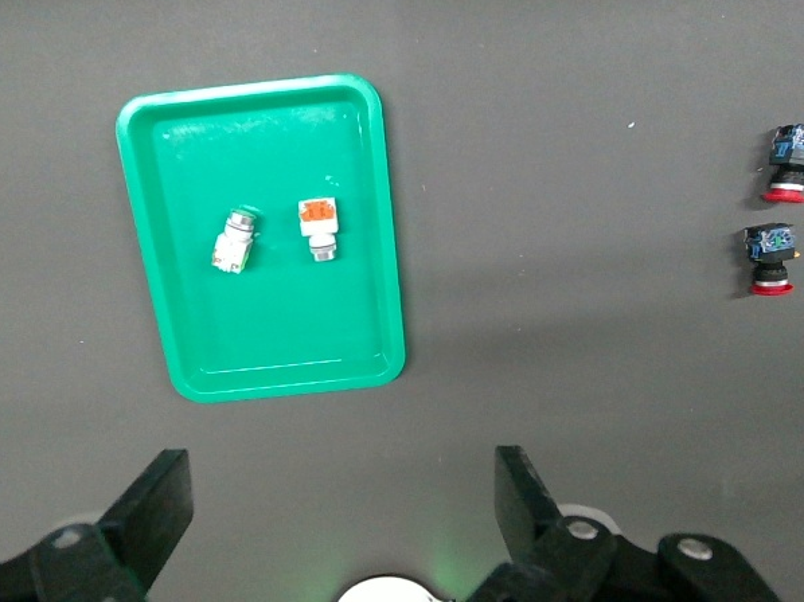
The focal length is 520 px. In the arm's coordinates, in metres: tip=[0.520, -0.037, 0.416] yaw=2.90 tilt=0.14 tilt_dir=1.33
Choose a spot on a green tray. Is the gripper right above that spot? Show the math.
Green tray: pixel (295, 325)
Where the gripper would land: (367, 255)
Gap right in the image ≈ -0.084 m
Gap up in the image ≈ -0.080 m
Image right, in the arm's axes = (cos(yaw), sin(yaw)) = (cos(2.90), sin(2.90)) = (-0.971, 0.239)
Image up, in the arm's axes = (-sin(yaw), cos(yaw)) = (-0.239, -0.971)
Move = gap right * image right + gap up * image up = -0.084 * (-0.971, 0.239) + (-0.080) * (-0.239, -0.971) = (0.101, 0.058) m
New position = tip + move = (0.520, -0.037) + (0.101, 0.058) = (0.621, 0.021) m
Length of the move = sqrt(0.101^2 + 0.058^2) = 0.116 m
Lined up (within 0.02 m)? 0.116 >= 0.02, so no
